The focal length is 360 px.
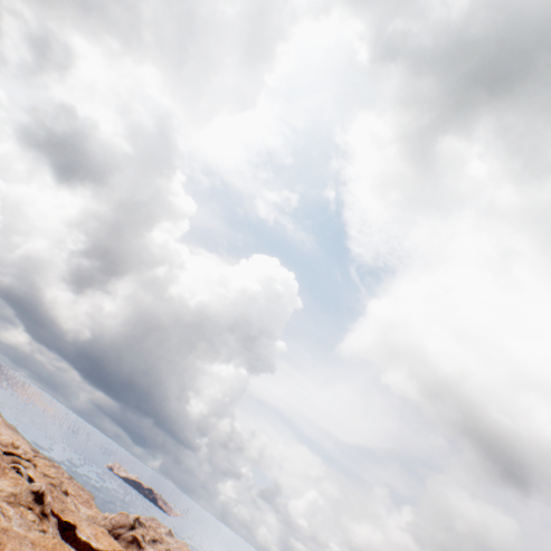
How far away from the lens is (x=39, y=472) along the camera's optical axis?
6914cm

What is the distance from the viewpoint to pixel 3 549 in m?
40.4

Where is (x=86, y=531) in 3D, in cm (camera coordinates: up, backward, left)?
(-4485, -7021, 3297)

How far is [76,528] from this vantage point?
216ft

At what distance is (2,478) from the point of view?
190 ft

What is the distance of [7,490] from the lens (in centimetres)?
5509

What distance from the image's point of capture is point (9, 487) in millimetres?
56319

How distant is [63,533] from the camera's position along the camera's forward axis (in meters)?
64.9

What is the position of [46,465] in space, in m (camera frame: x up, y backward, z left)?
(-37.47, -79.10, 45.51)

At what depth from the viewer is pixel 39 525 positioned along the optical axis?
5414 cm

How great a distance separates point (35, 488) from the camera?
5734 centimetres
